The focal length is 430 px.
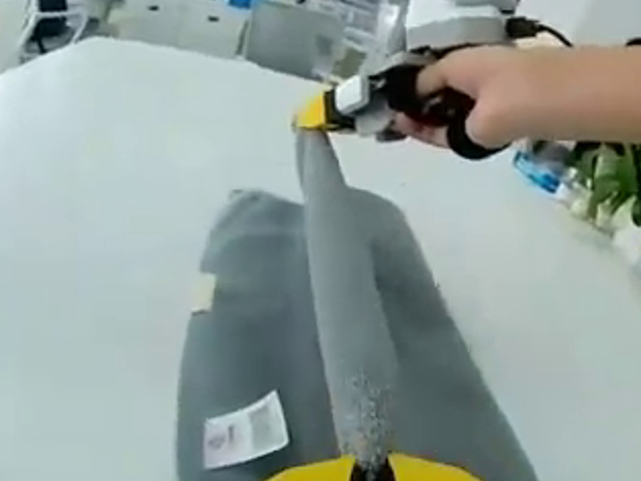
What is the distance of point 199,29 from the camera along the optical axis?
232.1 centimetres

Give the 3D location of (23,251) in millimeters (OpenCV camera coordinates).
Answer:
(-218, 5, 261)

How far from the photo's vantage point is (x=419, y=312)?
0.345m

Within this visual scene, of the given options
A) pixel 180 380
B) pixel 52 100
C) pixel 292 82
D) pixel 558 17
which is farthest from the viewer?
pixel 558 17

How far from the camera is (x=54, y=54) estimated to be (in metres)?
0.702

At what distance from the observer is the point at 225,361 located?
246 millimetres

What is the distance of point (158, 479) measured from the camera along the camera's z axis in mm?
171

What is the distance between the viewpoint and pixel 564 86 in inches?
6.99

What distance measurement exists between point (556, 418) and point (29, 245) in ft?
1.375

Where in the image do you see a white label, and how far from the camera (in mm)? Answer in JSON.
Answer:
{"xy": [245, 429], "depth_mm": 207}

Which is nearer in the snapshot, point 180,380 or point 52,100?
point 180,380

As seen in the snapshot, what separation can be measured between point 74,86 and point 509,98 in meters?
0.631

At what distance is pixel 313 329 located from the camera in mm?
293

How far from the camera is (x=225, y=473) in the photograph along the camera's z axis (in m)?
0.184

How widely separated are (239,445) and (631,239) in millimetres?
832

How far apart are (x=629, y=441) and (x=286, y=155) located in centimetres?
50.4

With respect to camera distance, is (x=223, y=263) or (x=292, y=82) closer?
(x=223, y=263)

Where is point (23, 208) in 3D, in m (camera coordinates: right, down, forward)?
(-0.250, -0.029, 0.299)
